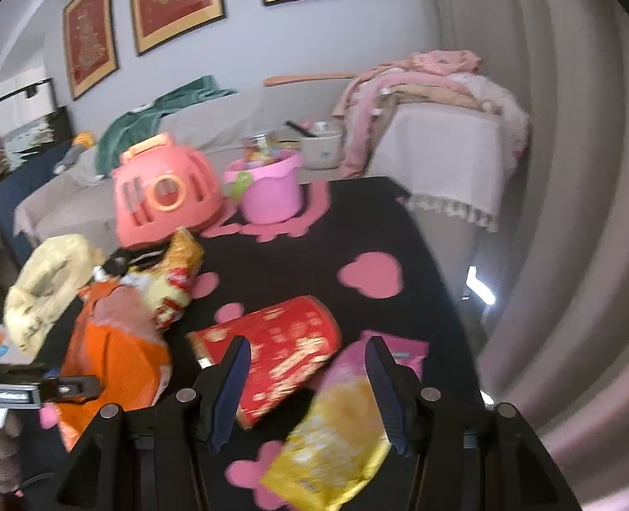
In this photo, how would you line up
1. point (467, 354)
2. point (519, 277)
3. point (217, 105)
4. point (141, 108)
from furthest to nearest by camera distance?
1. point (141, 108)
2. point (217, 105)
3. point (519, 277)
4. point (467, 354)

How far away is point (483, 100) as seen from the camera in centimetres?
50.6

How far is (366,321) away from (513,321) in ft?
1.54

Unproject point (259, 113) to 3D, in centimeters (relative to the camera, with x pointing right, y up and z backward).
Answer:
(-25.4, 67.2, -114.2)

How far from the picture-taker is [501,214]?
59.9 centimetres

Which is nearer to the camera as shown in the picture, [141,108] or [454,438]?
[454,438]

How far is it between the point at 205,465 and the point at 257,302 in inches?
6.41

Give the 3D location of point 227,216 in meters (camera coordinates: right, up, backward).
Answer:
(-0.148, 0.067, -0.449)

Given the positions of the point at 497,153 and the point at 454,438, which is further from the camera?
the point at 497,153

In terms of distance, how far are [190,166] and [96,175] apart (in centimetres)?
172.1

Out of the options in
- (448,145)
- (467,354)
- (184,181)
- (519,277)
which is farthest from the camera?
(448,145)

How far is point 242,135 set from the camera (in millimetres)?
1190

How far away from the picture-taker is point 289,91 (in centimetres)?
108.4

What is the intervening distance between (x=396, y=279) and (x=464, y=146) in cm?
42.6

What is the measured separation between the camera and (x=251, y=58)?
45.51 inches

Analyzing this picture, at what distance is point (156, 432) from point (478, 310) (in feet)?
3.10

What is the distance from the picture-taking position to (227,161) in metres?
1.03

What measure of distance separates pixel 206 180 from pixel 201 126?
1057 millimetres

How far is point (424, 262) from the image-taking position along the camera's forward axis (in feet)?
0.91

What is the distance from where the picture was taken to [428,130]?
0.51 m

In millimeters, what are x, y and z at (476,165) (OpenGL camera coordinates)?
(354, 203, -500)

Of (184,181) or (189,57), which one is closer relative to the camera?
(184,181)

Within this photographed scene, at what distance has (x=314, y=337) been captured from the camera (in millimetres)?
165
